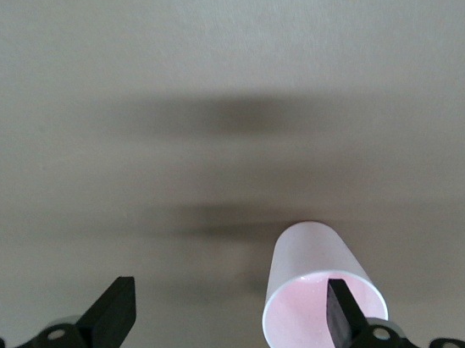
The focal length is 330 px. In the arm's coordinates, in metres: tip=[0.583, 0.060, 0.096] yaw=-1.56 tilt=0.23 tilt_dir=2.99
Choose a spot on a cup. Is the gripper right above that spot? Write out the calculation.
Cup: at (312, 255)
Going straight down, the gripper lands at: (245, 197)
Gap right in the picture ≈ 0.046 m
Gap up in the picture ≈ -0.011 m
Picture right, in the arm's axes = (cos(yaw), sin(yaw)) = (cos(-1.56), sin(-1.56)) = (0.011, -1.000)
Picture up, in the arm's axes = (-sin(yaw), cos(yaw)) = (1.000, 0.011)
Move = gap right * picture right + gap up * picture up = 0.046 * (0.011, -1.000) + (-0.011) * (1.000, 0.011) = (-0.010, -0.046) m
Goal = tip + move = (0.583, 0.060) + (-0.010, -0.046) = (0.573, 0.014) m
Length of the move = sqrt((-0.010)^2 + (-0.046)^2) = 0.047 m
Lined up (within 0.02 m)? 0.047 >= 0.02, so no
